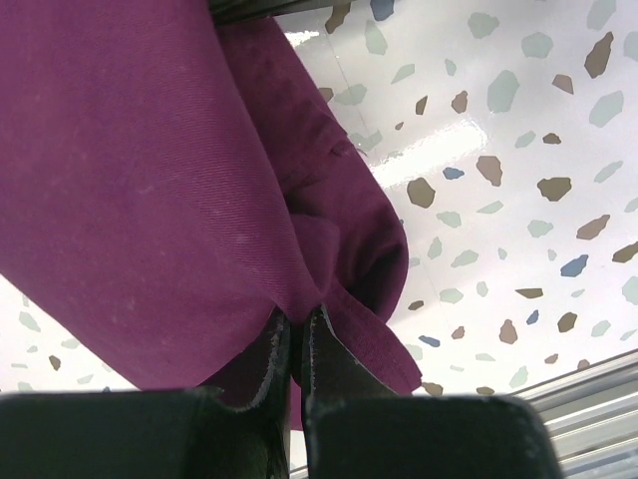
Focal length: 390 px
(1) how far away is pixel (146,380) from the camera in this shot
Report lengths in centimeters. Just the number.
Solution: 20.7
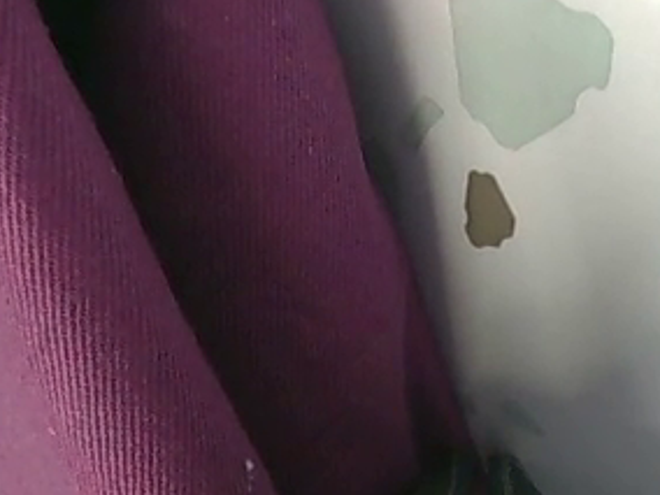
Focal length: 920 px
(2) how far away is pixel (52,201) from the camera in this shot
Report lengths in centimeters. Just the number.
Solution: 9.4
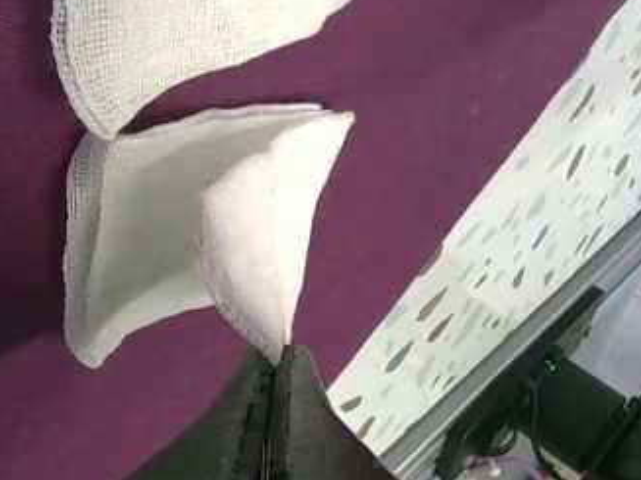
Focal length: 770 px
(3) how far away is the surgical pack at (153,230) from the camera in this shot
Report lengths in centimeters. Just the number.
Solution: 14.7
